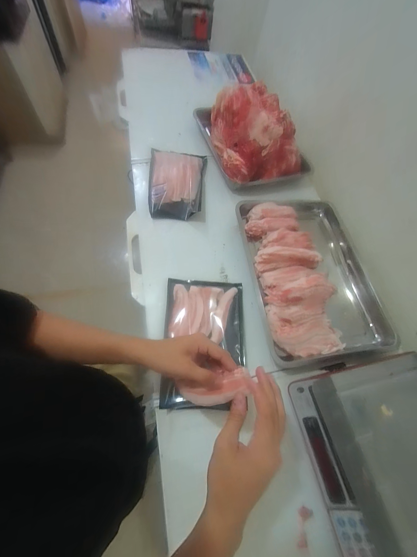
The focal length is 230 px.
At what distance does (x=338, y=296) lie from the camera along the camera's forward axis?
2.118 feet

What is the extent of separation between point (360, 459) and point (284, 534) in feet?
0.679

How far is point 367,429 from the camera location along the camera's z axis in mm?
417

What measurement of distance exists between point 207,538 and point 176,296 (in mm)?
423

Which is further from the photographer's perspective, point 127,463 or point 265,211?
point 265,211

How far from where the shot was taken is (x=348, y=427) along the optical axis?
41.9cm

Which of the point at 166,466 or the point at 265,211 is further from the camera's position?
the point at 265,211

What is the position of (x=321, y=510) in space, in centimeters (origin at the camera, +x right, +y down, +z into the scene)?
(21.1, 43.0, 42.5)

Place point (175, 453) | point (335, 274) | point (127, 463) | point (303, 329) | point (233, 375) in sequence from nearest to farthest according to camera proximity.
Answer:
point (233, 375) < point (127, 463) < point (175, 453) < point (303, 329) < point (335, 274)

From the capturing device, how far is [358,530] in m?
0.389

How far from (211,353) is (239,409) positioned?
0.084 m

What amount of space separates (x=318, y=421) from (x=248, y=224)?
1.714 feet

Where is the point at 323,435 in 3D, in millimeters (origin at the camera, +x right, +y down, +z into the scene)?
(226, 305, 445)

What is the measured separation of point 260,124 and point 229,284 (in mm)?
466

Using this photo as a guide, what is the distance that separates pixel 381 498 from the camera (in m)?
0.377

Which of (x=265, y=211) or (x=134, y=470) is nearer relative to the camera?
(x=134, y=470)

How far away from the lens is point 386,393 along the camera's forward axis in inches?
17.66

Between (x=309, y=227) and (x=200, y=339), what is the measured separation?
0.582 metres

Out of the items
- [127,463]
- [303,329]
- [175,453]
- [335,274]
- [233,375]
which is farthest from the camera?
[335,274]

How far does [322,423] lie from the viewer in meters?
0.449

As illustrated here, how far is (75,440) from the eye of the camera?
1.331ft

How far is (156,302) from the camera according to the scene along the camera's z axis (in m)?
0.608

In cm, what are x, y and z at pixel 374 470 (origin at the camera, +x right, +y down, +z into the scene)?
(28.5, 32.9, 39.2)
